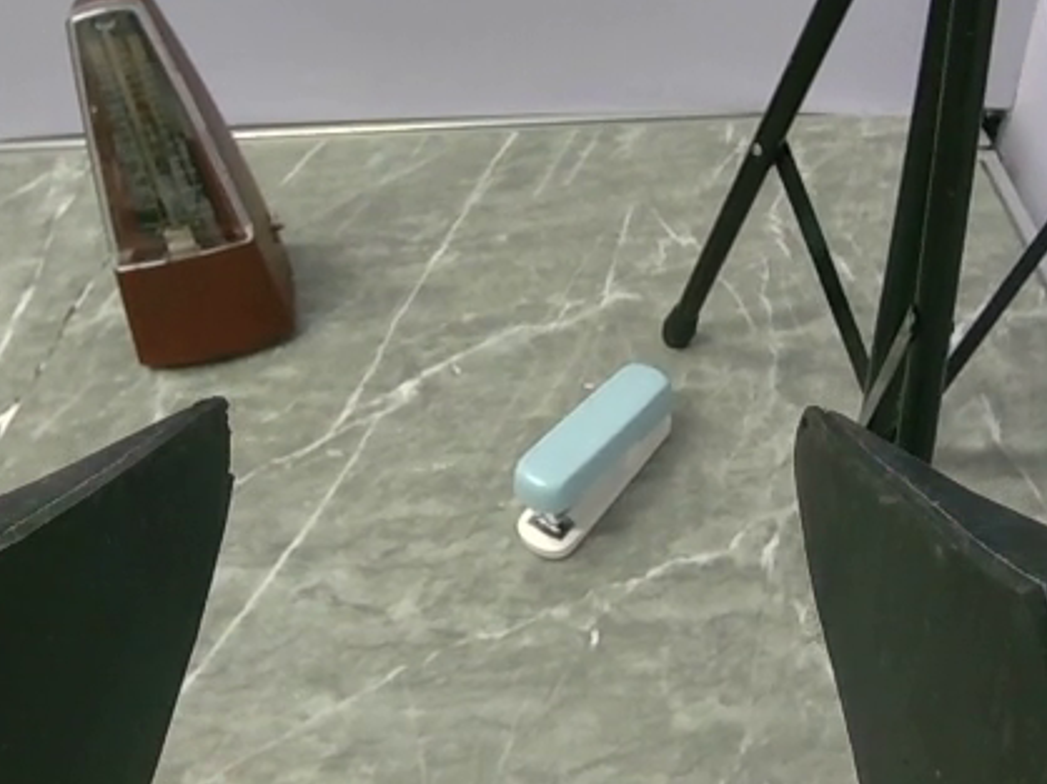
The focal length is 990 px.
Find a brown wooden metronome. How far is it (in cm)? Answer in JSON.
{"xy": [201, 256], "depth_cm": 54.9}
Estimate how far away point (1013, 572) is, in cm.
8.5
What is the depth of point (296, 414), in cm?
54.8
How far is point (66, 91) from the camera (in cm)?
80.2
